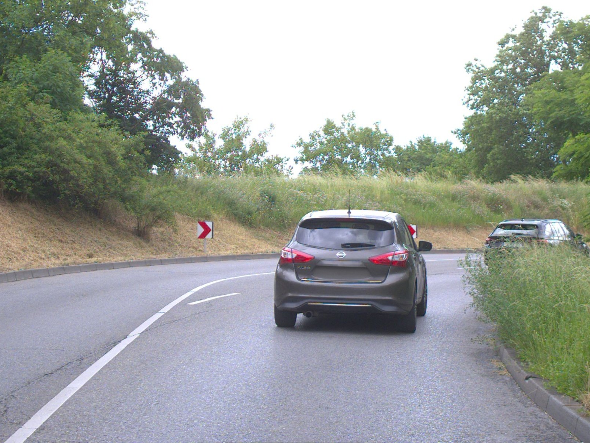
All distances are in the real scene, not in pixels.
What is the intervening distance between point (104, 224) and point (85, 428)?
2741cm

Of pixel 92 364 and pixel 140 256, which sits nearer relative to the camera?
pixel 92 364

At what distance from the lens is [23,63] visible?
35.6 m

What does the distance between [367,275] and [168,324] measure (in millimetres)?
2709

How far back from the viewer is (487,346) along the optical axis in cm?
1440

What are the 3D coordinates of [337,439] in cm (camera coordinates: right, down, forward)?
(29, 143, 840)

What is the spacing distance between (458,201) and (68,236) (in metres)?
27.5

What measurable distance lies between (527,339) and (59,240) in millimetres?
21485

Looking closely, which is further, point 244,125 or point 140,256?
point 244,125

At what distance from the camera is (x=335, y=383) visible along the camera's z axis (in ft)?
36.5

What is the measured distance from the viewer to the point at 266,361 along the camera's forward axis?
12441mm

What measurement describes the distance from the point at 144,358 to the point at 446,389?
10.1 feet

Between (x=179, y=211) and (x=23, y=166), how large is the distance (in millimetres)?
5933

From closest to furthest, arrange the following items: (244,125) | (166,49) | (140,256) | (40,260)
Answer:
(40,260) < (140,256) < (166,49) < (244,125)

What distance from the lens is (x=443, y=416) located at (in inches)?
374

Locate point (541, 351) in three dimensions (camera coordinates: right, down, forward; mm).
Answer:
(2242, 1172, 11519)

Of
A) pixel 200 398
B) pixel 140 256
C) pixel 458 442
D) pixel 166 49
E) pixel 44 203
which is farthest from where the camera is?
pixel 166 49

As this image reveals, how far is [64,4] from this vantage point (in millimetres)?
37363

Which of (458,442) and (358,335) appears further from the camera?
(358,335)

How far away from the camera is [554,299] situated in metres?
11.9

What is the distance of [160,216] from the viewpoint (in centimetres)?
3721

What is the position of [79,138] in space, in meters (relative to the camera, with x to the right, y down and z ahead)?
(-6.06, -2.31, 35.41)

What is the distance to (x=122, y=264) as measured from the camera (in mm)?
29605
